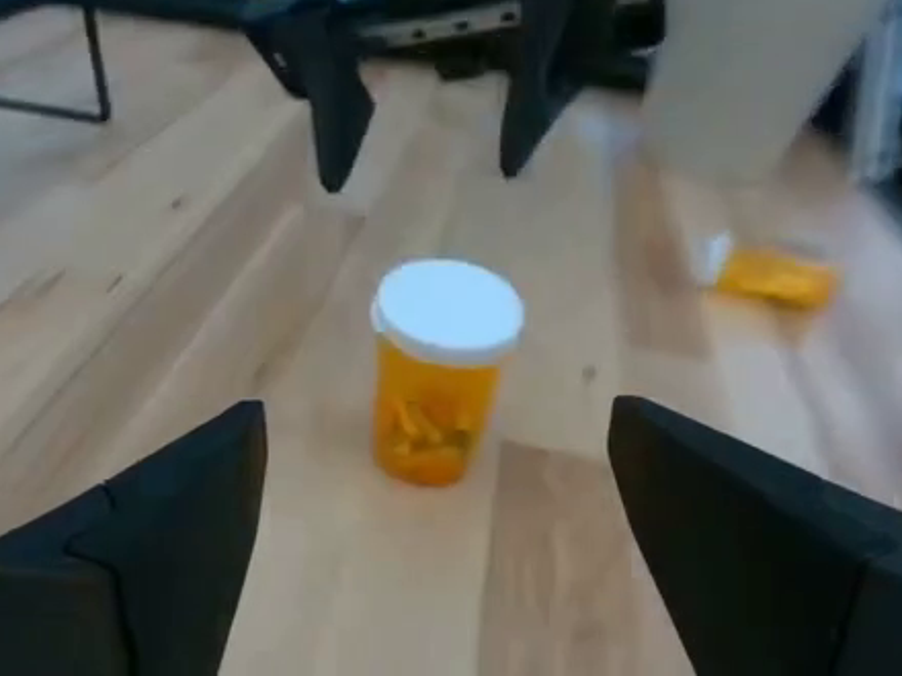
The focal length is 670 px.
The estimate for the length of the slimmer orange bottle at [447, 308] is 0.08m.
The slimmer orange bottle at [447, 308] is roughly 0.04m across.
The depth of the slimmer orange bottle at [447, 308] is 0.20m.
